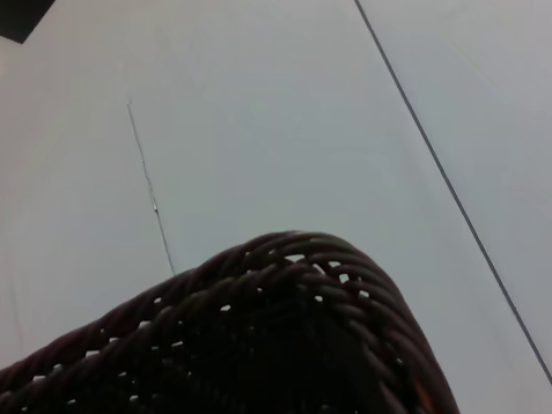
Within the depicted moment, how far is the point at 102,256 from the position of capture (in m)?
1.036

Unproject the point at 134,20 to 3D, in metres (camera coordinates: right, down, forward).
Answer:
(-0.223, -0.296, 1.141)

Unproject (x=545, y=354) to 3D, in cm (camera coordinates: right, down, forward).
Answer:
(22.2, 12.1, 56.8)

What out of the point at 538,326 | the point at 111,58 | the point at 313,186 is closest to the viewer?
the point at 538,326

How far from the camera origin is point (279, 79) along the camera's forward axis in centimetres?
87.1

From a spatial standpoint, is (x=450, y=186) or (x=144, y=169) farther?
(x=144, y=169)

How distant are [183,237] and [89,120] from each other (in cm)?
34.5

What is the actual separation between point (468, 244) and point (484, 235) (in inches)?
0.68

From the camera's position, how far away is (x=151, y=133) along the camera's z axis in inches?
40.49

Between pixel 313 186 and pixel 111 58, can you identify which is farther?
pixel 111 58

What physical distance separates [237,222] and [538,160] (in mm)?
374

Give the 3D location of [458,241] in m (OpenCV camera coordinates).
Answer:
(0.170, 0.032, 0.647)

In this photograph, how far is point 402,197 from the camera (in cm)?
70.2

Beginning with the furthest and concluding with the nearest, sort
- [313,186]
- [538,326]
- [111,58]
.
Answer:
[111,58] > [313,186] > [538,326]

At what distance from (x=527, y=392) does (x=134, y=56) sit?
791 mm

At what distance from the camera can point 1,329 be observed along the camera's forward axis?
1.179 m

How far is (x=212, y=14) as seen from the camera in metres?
1.000

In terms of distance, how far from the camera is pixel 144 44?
1103 millimetres

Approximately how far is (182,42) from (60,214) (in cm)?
34.2

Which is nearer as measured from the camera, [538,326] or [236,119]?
[538,326]

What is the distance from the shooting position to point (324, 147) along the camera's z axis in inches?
31.19

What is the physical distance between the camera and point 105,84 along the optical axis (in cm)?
115.1

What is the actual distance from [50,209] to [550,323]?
0.844 metres
